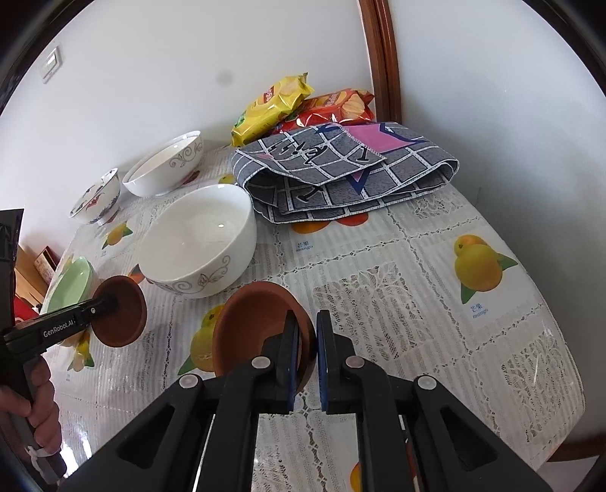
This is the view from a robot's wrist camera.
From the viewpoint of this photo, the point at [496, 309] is 14.5 cm away.
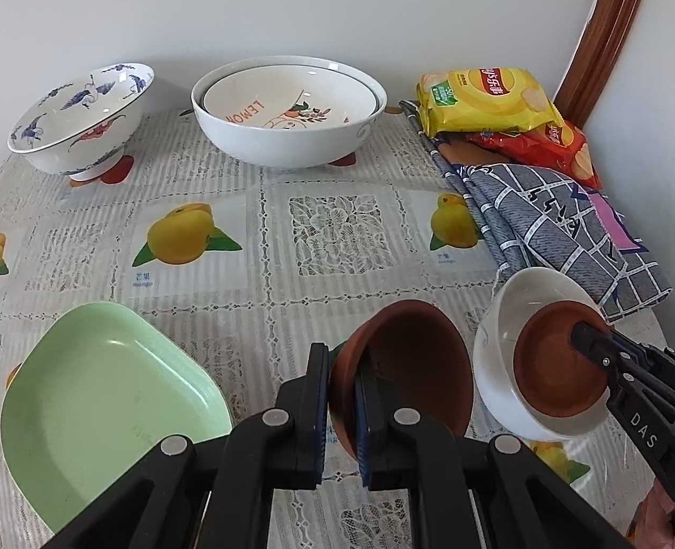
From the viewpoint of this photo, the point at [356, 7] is 31.6 cm away.
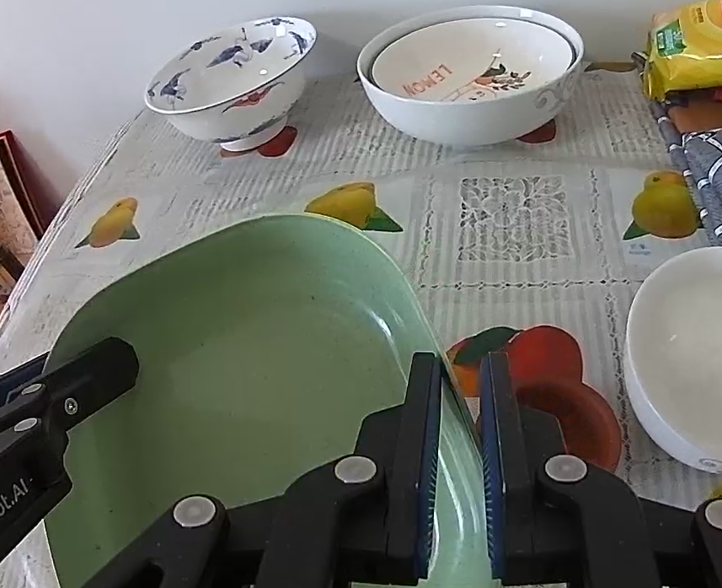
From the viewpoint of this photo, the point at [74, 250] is 46.6 cm away.
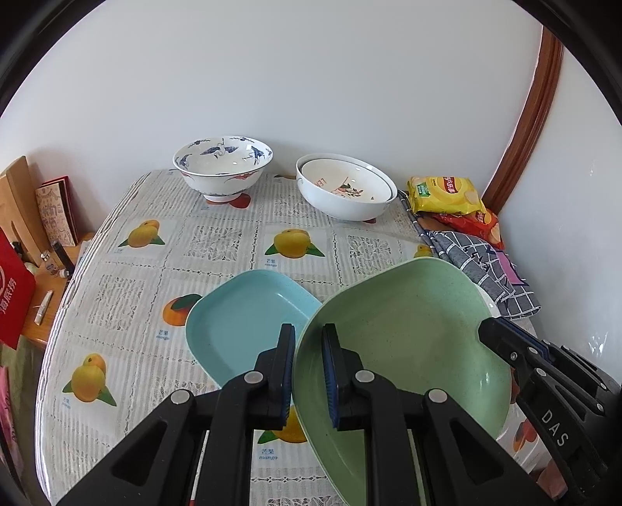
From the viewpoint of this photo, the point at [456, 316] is 14.8 cm away.
